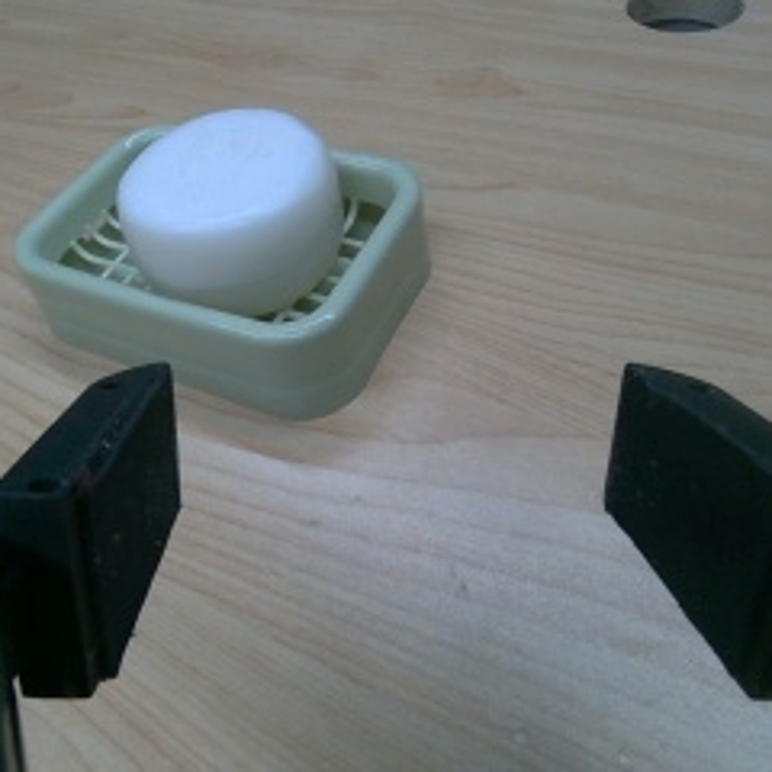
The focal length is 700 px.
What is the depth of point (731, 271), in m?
0.216
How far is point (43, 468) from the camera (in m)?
0.072
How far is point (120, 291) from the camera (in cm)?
20.3
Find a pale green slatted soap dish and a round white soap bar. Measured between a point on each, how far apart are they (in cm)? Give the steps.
Pale green slatted soap dish: pixel (287, 361), depth ≈ 18.9 cm
Round white soap bar: pixel (229, 197), depth ≈ 19.4 cm
Gap across the image ≈ 4.8 cm
Depth gap = 19.4 − 18.9 = 0.5 cm
Straight-line distance = √(gap across the image² + depth gap²) = √(4.8² + 0.5²) = 4.8 cm
